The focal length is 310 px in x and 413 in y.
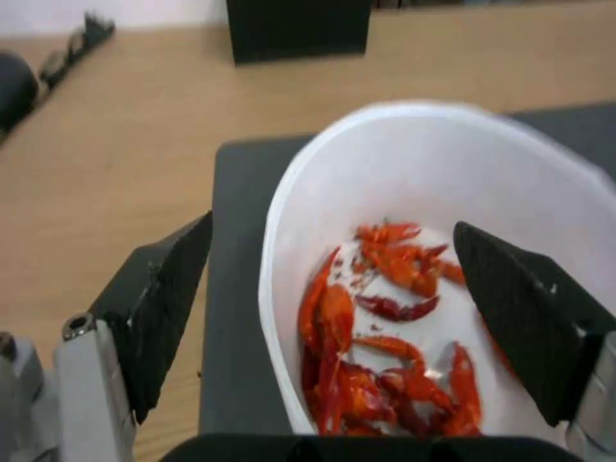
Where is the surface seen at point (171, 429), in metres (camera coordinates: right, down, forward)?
(-0.099, 0.108, 0.223)

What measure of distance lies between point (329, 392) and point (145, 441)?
0.136m

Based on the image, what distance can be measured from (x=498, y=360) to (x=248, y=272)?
214mm

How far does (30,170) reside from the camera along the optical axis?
356mm

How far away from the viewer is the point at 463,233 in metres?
0.118

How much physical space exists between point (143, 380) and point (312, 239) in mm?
173

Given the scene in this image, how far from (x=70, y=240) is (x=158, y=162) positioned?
0.108 meters

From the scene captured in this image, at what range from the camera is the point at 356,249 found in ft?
0.913

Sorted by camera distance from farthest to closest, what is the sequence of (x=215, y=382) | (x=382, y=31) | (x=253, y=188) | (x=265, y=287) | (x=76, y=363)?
(x=382, y=31)
(x=253, y=188)
(x=215, y=382)
(x=265, y=287)
(x=76, y=363)

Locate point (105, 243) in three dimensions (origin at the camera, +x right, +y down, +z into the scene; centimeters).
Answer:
(-20.0, 0.9, 30.5)

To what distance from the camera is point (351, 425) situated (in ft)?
0.638

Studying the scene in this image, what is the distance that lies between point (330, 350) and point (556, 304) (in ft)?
0.478

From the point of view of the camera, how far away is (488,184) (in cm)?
24.5

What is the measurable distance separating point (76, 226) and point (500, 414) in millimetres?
401

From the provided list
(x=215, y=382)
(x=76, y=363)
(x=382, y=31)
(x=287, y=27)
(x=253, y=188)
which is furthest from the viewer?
(x=382, y=31)

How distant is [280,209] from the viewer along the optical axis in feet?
0.650

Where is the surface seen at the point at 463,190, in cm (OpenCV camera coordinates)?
(12.8, -2.5, 25.5)

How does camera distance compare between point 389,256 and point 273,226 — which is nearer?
point 273,226

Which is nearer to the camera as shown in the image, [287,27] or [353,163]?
[353,163]

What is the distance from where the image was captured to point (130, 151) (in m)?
0.373

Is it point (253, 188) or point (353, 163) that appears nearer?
point (353, 163)

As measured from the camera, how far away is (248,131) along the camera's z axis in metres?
0.390

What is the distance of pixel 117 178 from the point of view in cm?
35.0
